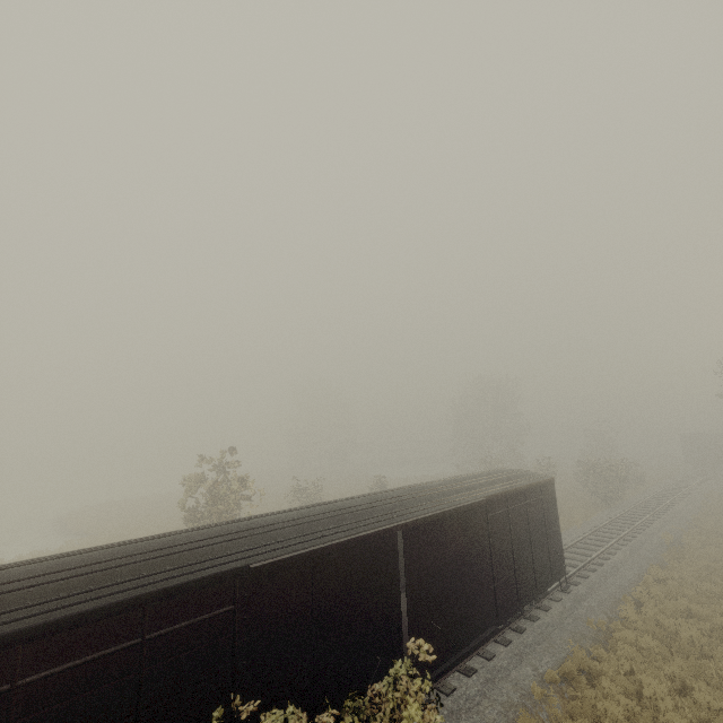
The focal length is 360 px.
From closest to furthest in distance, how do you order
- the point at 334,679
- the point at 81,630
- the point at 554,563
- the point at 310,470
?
the point at 81,630, the point at 334,679, the point at 554,563, the point at 310,470

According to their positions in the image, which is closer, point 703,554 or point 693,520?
point 703,554

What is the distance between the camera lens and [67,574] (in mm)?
5512

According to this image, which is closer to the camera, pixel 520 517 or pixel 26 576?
pixel 26 576

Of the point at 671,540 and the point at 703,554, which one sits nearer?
the point at 703,554

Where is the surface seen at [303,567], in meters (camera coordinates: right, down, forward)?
(-1.11, 3.93, 6.90)

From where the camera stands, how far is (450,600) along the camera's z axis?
9.42m

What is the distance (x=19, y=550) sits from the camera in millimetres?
27344

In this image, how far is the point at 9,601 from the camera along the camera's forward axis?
4.79m

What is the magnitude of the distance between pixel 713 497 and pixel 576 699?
111 ft

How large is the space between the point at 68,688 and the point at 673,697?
14329mm

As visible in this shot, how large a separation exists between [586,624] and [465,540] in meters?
7.00

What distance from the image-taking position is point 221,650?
575 centimetres

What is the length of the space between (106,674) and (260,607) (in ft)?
7.18

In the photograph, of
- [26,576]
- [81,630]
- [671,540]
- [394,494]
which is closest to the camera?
[81,630]
